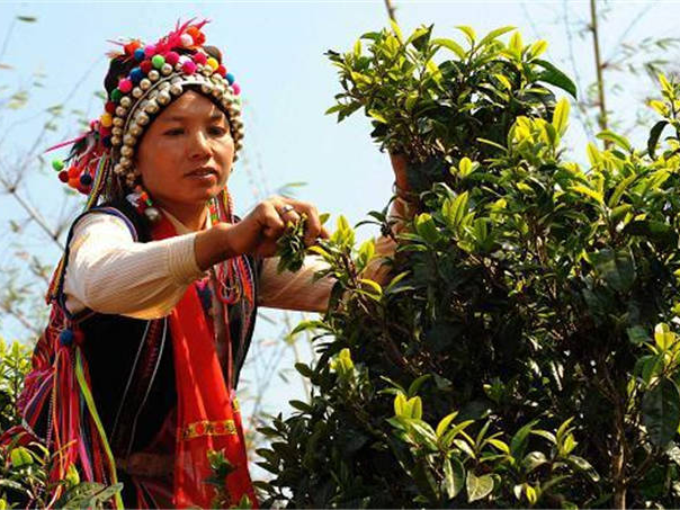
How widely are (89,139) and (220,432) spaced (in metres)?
0.98

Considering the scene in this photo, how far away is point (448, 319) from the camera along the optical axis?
254cm

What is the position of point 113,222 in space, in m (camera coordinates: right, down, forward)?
(-0.52, -0.07, 3.15)

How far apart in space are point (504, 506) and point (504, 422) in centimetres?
28

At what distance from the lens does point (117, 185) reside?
3.48m

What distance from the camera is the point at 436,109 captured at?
2.85 m

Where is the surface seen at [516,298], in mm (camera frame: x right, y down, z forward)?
(326, 81, 2548)

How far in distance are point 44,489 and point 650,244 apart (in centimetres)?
124

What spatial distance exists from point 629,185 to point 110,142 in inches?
60.0

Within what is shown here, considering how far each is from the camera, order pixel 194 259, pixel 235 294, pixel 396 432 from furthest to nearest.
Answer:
pixel 235 294 → pixel 194 259 → pixel 396 432

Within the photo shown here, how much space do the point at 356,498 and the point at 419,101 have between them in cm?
86

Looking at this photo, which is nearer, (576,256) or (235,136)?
(576,256)

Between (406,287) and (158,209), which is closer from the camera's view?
(406,287)

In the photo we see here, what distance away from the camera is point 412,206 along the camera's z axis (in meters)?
2.93

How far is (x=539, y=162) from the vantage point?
8.13 ft

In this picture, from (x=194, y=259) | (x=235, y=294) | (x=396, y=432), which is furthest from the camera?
(x=235, y=294)

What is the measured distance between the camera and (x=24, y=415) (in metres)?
3.25

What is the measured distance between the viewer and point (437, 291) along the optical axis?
8.31ft

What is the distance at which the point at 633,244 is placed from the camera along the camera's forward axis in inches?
96.6

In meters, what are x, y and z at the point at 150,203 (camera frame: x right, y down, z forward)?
(-0.46, -0.13, 3.34)

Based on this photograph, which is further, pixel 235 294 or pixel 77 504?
pixel 235 294

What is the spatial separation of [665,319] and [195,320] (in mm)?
1219

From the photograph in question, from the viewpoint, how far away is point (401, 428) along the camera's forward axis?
2.28 metres
